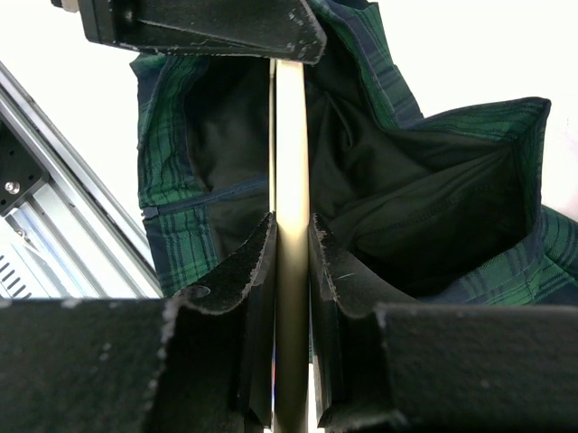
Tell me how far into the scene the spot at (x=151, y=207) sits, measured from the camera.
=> 27.2 cm
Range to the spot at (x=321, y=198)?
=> 32.2 cm
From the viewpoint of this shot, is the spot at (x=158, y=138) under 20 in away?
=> yes
